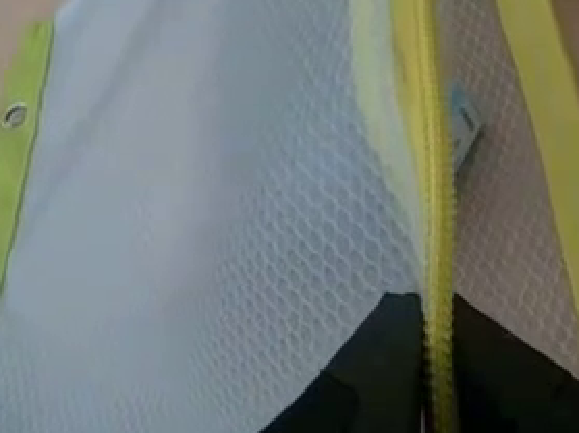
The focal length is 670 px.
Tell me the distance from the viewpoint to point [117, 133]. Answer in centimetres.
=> 26.4 cm
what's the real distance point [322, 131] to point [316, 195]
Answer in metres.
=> 0.019 m
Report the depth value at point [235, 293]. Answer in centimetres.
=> 20.1 cm
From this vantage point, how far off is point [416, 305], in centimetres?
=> 9.6 cm
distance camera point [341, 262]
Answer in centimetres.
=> 17.6 cm
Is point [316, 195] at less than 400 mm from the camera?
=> Yes
